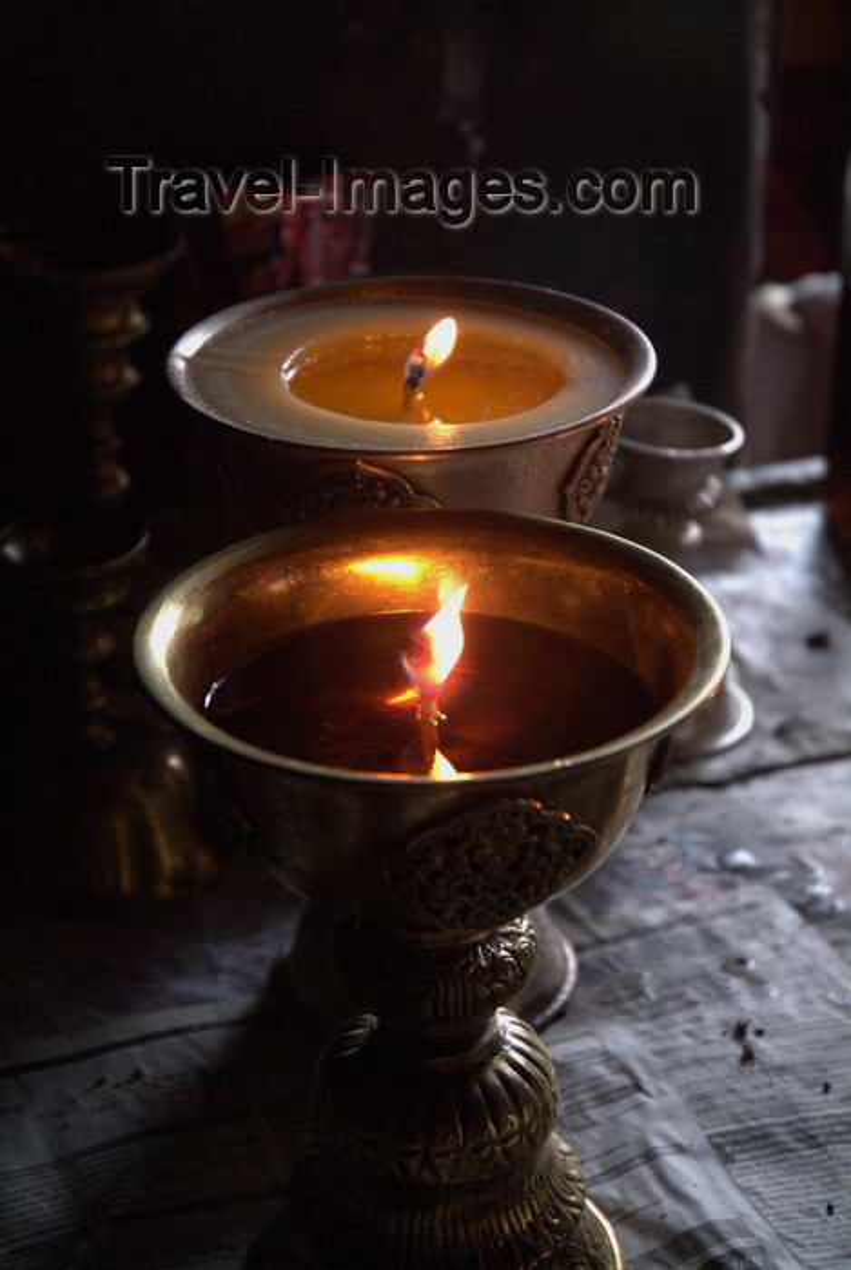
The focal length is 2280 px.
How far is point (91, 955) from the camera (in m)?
0.60
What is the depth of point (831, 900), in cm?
61.4
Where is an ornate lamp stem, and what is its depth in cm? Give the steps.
Position in the image: (438, 1122)
Endpoints: (430, 933), (445, 1267)
Apparent size = √((445 - 430)² + (1267 - 933)²) = 334 px
Real size ≈ 6.8 cm
Depth = focal length × real size / apparent size = 2280 × 6.8 / 334 = 46.4 cm
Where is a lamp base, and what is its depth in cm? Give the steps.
Position in the image: (340, 1002)
Endpoints: (285, 969), (576, 973)
Apparent size = √((576 - 285)² + (973 - 969)²) = 291 px
Real size ≈ 7.3 cm
Depth = focal length × real size / apparent size = 2280 × 7.3 / 291 = 57.2 cm
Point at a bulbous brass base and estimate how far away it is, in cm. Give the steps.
Position in the image: (311, 1258)
Endpoints: (253, 1250), (619, 1250)
Apparent size = 619 - 253 = 366 px
Real size ≈ 7.8 cm
Depth = focal length × real size / apparent size = 2280 × 7.8 / 366 = 48.6 cm
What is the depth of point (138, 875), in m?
0.62
